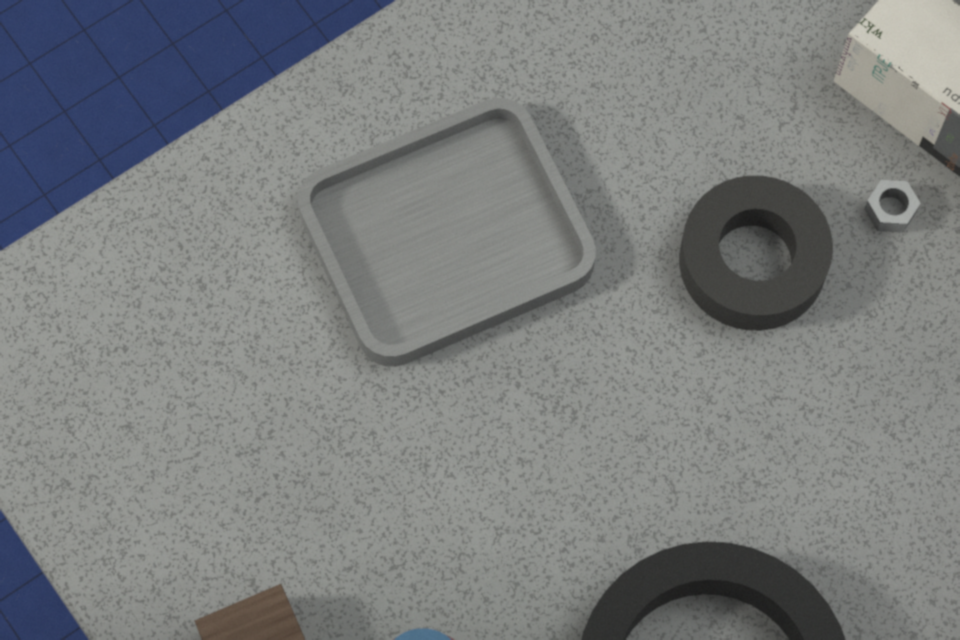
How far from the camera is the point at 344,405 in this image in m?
1.086

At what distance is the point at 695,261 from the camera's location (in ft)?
3.570

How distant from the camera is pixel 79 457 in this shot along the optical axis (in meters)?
1.077

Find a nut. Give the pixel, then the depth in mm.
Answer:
(898,193), 1114 mm

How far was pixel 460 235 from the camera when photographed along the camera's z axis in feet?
3.637

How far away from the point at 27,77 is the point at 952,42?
109.5 centimetres

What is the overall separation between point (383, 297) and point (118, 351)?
11.2 centimetres

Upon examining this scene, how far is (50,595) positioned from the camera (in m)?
1.900

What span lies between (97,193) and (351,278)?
0.377ft

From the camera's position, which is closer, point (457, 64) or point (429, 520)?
point (429, 520)

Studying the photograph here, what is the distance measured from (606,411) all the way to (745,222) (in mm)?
101

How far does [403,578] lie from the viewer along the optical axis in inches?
41.76

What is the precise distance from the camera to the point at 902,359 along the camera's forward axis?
1.095 meters

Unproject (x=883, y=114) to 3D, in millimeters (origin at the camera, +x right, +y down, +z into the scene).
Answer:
(172, -88, 1128)

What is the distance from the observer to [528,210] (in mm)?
1113

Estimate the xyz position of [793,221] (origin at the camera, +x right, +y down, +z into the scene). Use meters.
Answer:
(0.130, -0.041, 1.095)

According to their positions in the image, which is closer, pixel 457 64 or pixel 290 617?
pixel 290 617
